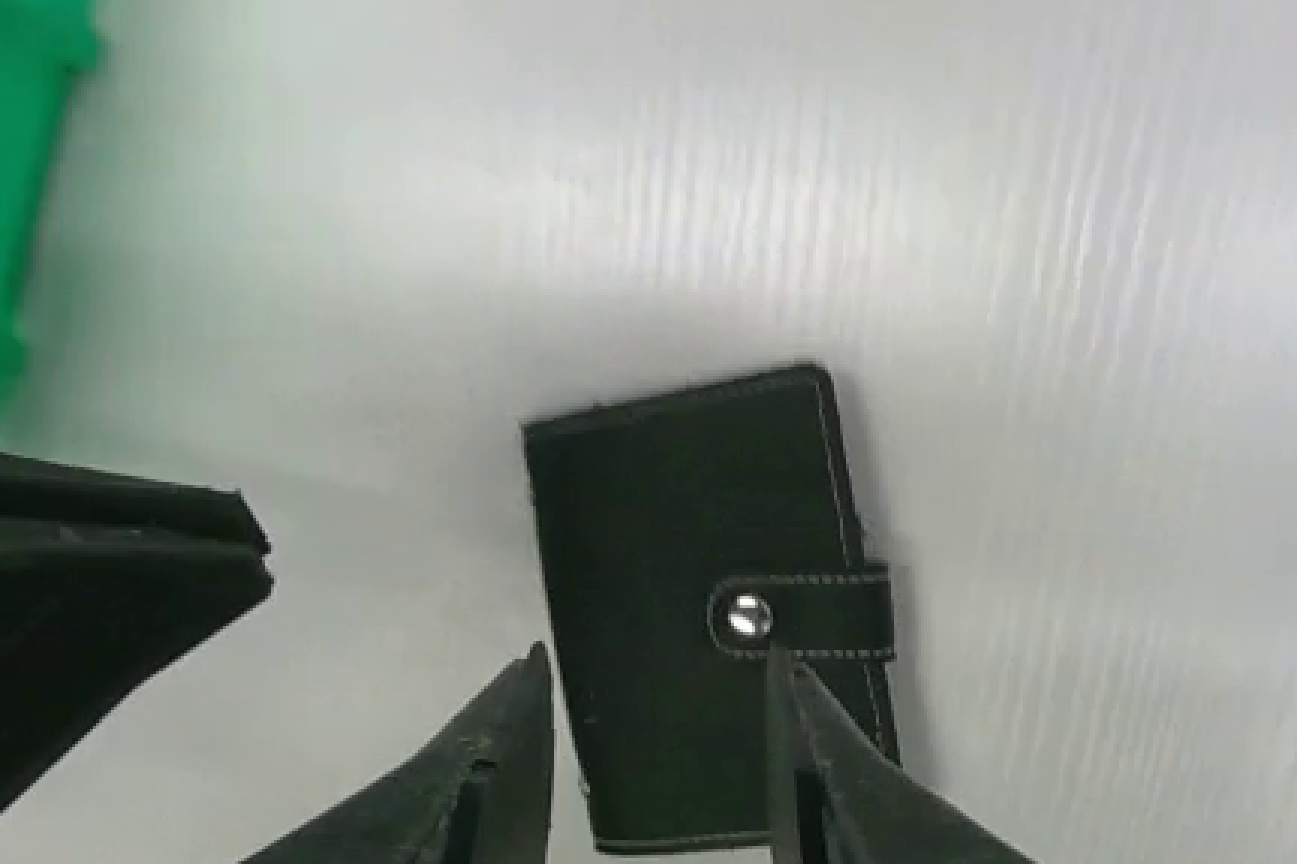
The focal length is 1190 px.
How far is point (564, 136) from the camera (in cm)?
27.8
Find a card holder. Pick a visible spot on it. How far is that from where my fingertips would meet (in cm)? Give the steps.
Where the fingertips would meet: pixel (658, 692), depth ~ 14.9 cm
Card holder: pixel (702, 543), depth ~ 26.4 cm
Forward = object depth - fingertip depth = 26.4 - 14.9 = 11.5 cm
Right of the fingertips ~ 0.5 cm
Down from the fingertips ~ -1.8 cm
Total distance = sqrt(forward**2 + right**2 + down**2) = sqrt(11.5**2 + 0.5**2 + (-1.8)**2) = 11.7 cm
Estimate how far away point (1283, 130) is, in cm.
22.9
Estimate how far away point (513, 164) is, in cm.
28.3
